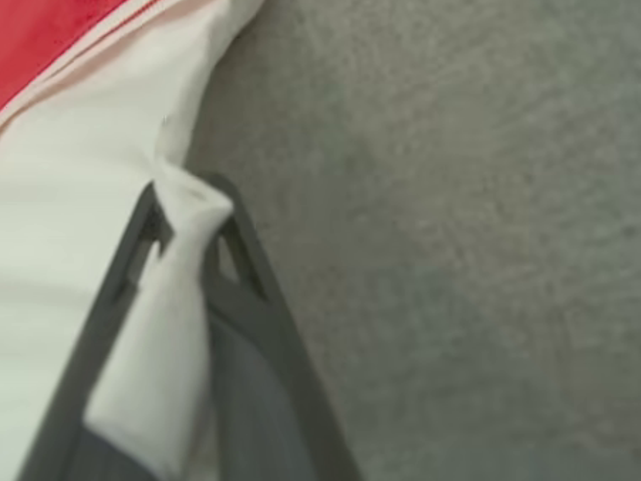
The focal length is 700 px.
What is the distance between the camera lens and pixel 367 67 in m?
0.150

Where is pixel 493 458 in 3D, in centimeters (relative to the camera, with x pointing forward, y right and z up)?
(12.4, 2.6, -3.3)

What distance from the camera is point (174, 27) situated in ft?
0.531

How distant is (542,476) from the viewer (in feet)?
0.396

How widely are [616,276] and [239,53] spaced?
0.091 meters

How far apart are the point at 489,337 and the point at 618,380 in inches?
0.74

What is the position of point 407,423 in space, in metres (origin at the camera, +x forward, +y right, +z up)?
(0.131, 0.013, -0.030)

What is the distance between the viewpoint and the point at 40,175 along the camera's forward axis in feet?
0.547

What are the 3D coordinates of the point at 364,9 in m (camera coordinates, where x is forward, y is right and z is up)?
(0.154, 0.010, 0.050)

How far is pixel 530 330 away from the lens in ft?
0.411

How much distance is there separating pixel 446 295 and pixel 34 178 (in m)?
0.102

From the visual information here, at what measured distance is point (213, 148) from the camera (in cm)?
16.2

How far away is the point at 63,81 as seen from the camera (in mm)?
171

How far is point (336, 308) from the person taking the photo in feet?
0.463

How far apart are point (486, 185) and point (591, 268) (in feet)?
0.070

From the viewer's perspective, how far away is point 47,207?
16.2 centimetres
